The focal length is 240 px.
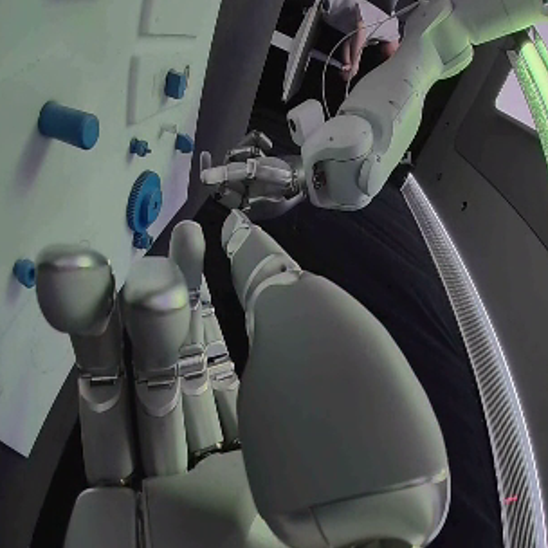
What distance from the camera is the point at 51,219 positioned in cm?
12.8

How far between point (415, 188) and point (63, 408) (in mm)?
3300

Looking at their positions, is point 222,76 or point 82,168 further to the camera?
point 222,76

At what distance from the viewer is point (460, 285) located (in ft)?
5.304

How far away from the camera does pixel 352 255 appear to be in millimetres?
1409

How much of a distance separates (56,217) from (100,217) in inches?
2.35

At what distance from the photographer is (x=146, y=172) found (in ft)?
0.816

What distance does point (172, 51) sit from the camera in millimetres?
198

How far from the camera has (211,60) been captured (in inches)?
12.00

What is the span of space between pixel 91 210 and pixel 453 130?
324.0cm

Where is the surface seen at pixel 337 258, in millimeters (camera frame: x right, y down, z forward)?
(352, -71, 1322)

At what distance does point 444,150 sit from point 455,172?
1.318 feet

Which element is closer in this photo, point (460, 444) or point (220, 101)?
point (220, 101)

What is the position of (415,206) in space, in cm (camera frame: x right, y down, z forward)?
(164.1, -65.9, 254.7)

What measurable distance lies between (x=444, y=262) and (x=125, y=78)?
236.7 cm

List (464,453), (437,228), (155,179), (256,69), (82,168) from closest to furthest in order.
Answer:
(82,168) < (155,179) < (256,69) < (464,453) < (437,228)

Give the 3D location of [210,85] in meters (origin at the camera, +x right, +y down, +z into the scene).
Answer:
(-0.098, -0.241, 0.339)

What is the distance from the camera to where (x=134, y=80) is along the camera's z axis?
16.6cm

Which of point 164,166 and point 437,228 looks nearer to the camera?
point 164,166

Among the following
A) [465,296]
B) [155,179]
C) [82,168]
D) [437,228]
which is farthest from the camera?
[437,228]

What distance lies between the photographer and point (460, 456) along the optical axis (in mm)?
865

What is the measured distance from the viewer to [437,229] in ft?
6.839

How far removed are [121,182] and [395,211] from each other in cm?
248.3
